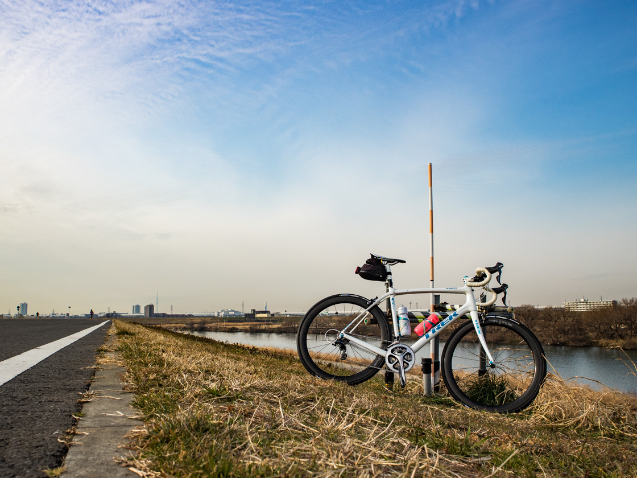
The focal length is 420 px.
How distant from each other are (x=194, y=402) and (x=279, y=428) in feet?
2.02

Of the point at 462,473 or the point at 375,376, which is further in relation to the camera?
the point at 375,376

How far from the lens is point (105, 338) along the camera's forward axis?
38.2ft

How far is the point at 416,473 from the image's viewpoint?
63.6 inches

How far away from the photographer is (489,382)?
456 centimetres

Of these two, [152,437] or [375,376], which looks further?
[375,376]

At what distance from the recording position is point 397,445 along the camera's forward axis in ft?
6.38

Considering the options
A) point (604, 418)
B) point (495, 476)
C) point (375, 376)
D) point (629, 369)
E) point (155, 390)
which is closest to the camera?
point (495, 476)

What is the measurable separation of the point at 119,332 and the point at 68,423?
41.8 feet

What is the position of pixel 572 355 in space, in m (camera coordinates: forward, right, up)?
(32.97, 20.13, -9.28)

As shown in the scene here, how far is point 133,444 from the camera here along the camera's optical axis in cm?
177

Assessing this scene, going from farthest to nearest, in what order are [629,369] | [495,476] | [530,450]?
[629,369]
[530,450]
[495,476]

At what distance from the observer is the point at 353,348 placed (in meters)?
4.53

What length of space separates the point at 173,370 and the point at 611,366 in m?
31.6

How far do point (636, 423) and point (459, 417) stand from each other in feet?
6.46

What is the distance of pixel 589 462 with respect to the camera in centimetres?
210

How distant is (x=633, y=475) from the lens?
1934mm

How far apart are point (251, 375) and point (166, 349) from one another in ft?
11.2

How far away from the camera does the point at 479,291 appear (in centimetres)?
454

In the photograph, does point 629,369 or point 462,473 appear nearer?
point 462,473

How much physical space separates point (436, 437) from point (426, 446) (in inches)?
13.6

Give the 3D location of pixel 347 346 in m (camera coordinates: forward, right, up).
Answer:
(4.55, 0.32, -1.18)

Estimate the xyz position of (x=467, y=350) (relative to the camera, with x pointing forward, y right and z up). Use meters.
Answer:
(4.26, 1.53, -1.15)
